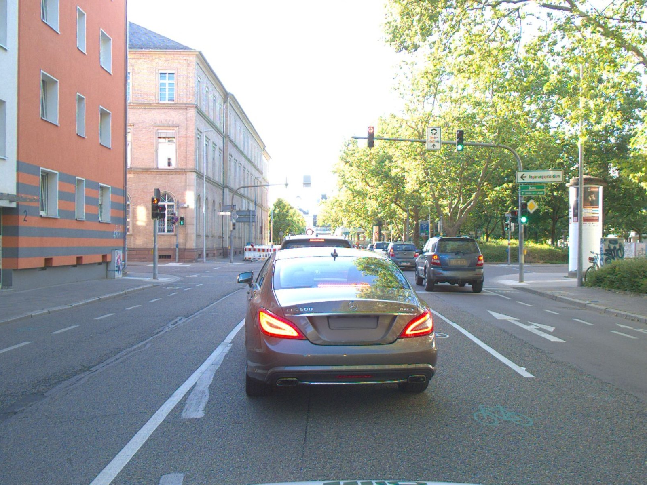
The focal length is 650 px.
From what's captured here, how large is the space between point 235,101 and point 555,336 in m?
50.7

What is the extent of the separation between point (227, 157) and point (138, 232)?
14.6 m

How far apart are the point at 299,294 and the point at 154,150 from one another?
134 feet

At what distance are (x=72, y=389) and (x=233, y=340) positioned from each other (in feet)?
11.4

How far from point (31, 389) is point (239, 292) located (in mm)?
13143

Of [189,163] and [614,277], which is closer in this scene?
[614,277]

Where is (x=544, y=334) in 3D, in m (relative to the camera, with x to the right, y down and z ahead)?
(3.85, 1.52, 11.28)

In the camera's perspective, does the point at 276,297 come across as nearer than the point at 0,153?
Yes

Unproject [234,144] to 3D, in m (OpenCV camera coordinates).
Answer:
(-8.22, -8.67, 60.58)

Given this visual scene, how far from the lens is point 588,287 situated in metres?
21.3

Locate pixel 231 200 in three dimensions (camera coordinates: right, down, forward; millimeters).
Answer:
(-8334, -3614, 59044)

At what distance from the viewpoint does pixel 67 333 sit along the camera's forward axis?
37.5 feet

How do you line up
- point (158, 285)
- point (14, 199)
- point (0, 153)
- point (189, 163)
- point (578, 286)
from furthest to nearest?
1. point (189, 163)
2. point (158, 285)
3. point (578, 286)
4. point (0, 153)
5. point (14, 199)

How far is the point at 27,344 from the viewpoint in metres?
10.1

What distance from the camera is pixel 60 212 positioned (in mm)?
20749

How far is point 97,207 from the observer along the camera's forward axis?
24103 mm

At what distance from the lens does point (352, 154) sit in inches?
2764

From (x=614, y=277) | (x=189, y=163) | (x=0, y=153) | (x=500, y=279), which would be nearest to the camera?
(x=0, y=153)

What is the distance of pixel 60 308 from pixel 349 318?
455 inches

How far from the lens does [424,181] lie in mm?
52958

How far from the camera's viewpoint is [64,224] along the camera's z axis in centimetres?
2108

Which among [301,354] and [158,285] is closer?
[301,354]

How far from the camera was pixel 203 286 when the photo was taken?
75.2 feet
